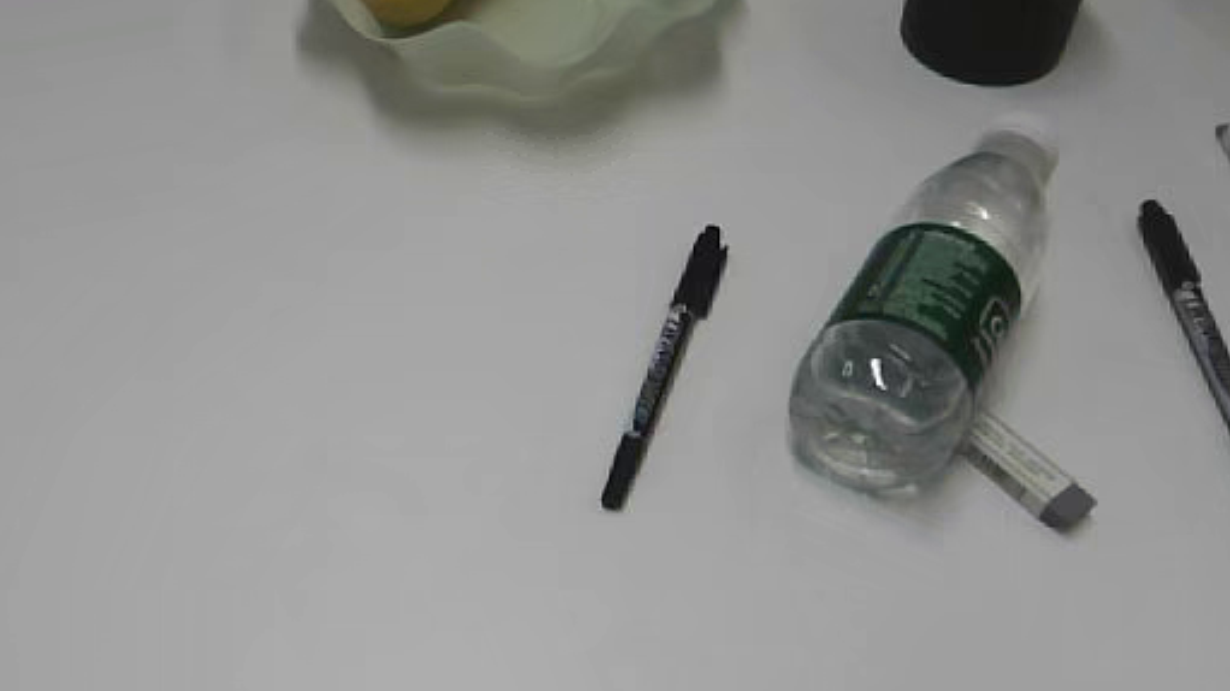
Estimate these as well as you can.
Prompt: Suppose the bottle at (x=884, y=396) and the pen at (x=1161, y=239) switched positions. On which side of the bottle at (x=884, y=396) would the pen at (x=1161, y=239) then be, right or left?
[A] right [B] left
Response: B

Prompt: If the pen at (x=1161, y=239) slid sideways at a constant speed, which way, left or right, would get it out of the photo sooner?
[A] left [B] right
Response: B

